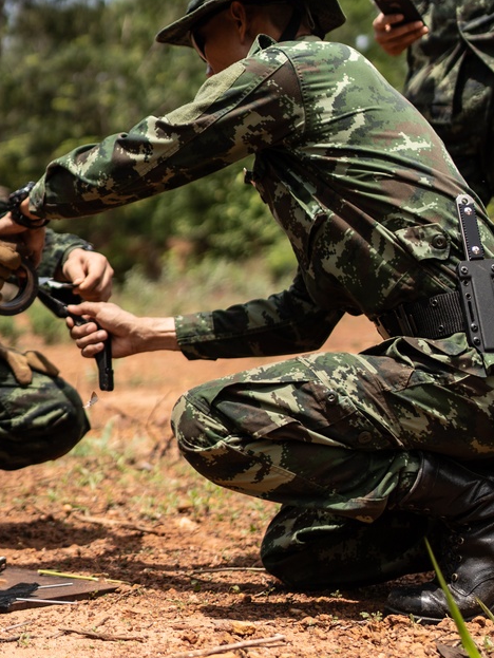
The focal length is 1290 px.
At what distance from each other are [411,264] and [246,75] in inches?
23.3

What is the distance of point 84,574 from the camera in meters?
3.64

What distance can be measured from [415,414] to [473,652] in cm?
72

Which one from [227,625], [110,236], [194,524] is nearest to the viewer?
[227,625]

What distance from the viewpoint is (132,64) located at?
2029 cm

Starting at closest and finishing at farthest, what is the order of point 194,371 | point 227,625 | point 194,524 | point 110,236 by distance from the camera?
point 227,625 → point 194,524 → point 194,371 → point 110,236

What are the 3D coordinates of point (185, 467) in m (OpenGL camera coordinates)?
(-0.25, -0.56, -5.26)

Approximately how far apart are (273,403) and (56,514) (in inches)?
68.2

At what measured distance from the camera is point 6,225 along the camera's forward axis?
3664 mm

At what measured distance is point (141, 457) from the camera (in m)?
5.42

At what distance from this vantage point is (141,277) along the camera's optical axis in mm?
19653

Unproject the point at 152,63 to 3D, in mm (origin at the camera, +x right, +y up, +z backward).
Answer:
(-1525, 4294, -20612)

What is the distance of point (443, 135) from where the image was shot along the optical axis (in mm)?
4242

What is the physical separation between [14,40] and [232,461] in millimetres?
18845

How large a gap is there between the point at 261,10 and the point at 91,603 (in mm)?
1567

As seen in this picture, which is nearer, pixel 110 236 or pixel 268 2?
pixel 268 2

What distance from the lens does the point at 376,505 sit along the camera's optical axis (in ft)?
10.1

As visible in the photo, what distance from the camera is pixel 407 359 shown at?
3.04 m

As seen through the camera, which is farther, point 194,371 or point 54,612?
point 194,371

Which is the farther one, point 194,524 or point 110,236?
point 110,236

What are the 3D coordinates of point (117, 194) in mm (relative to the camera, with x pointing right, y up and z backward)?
(-325, 338, -3214)

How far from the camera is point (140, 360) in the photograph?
8.77 meters

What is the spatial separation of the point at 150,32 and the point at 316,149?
18.5 metres
